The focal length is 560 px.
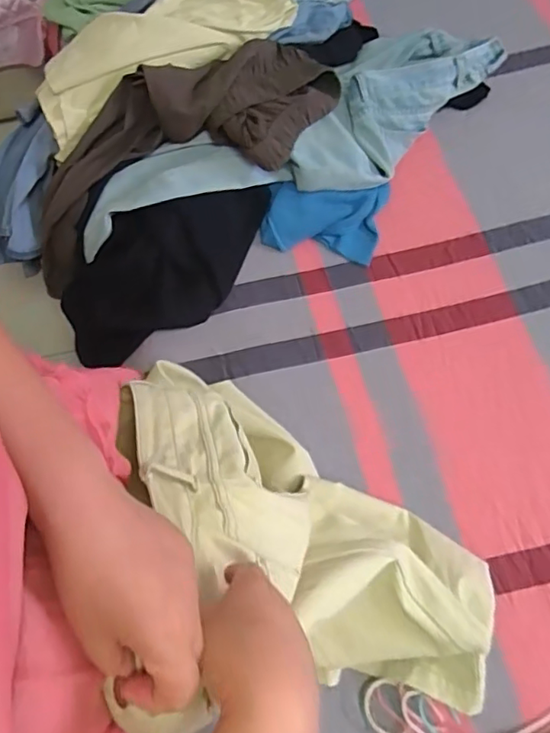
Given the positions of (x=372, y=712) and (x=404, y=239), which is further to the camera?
(x=404, y=239)

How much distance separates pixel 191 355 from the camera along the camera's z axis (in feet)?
2.778

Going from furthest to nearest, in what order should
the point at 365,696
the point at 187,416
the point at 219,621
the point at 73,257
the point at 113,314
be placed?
1. the point at 73,257
2. the point at 113,314
3. the point at 365,696
4. the point at 187,416
5. the point at 219,621

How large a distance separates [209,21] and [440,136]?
0.453 metres

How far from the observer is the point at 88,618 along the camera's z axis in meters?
0.319

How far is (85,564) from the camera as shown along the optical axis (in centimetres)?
31.4

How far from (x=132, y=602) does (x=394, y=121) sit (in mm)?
861

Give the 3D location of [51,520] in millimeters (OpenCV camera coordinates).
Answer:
(-126, 79, 310)

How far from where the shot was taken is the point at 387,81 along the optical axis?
35.73 inches

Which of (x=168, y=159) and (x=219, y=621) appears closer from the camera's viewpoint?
(x=219, y=621)

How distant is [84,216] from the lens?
906mm

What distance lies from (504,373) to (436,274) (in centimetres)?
17.6

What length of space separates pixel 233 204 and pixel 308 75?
0.249 meters

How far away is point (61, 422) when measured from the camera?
32.5 cm

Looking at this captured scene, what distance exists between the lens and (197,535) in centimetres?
49.0

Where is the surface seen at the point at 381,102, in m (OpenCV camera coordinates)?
(0.169, -0.452, 0.908)

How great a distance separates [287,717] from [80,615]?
119mm

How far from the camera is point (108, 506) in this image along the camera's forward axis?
0.328 meters

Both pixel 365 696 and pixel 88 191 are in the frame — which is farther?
pixel 88 191

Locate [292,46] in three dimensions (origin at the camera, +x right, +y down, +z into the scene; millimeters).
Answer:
(26, -575, 914)

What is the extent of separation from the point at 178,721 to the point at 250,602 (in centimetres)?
8.1

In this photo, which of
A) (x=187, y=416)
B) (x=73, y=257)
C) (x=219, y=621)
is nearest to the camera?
(x=219, y=621)

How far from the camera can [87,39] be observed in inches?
32.18
